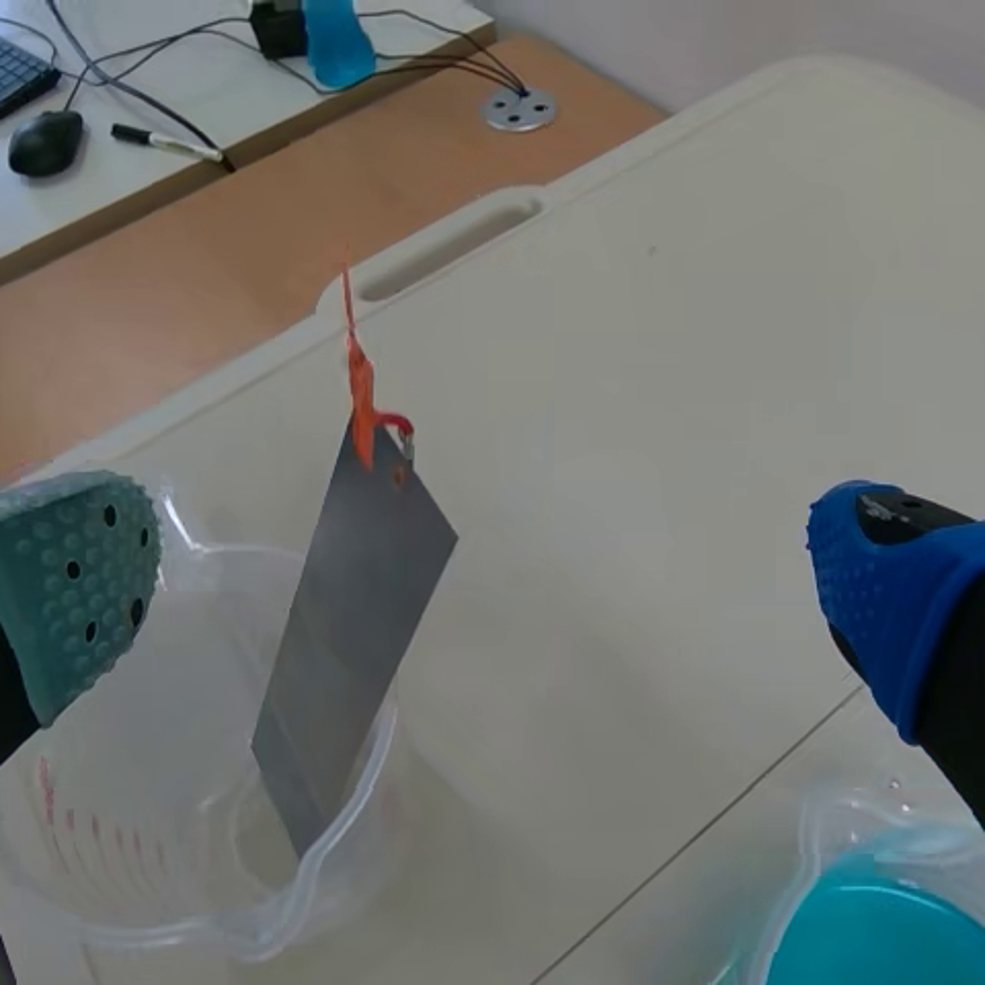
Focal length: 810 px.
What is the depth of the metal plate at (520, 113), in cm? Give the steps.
Actual span ≈ 7.3 cm
Edge pixels: (483, 110), (555, 110)
Span in pixels = 555 - 483 = 72 px
Distance from the camera = focal length · actual span / span in pixels = 810 · 7.3 / 72 = 82.1 cm
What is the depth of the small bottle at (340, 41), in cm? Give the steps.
Actual span ≈ 6.0 cm
Edge pixels: (309, 45), (368, 39)
Span in pixels = √((368 - 309)² + (45 - 39)²) = 59 px
Distance from the camera = focal length · actual span / span in pixels = 810 · 6.0 / 59 = 82.4 cm
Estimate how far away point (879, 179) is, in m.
0.392
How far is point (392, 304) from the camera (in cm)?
36.3
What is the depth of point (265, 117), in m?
0.803
